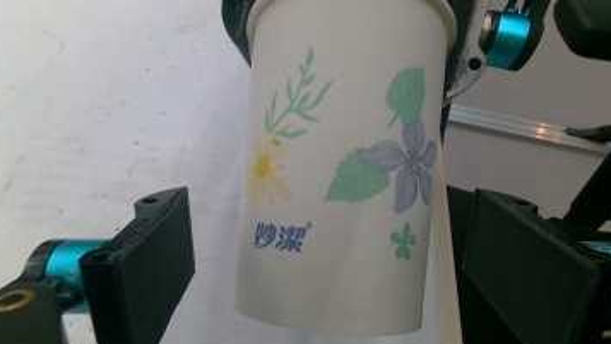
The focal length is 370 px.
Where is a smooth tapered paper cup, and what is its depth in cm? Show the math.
Position in the image: (348, 55)
Edges: (249, 160), (432, 169)
Span in the image = √((432 − 249)² + (169 − 160)²) = 183 px
True span ≈ 4.5 cm
Distance from the camera = focal length × true span / span in the image = 370 × 4.5 / 183 = 9.1 cm
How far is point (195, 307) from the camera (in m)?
0.187
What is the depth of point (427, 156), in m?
0.090
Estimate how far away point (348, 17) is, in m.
0.086
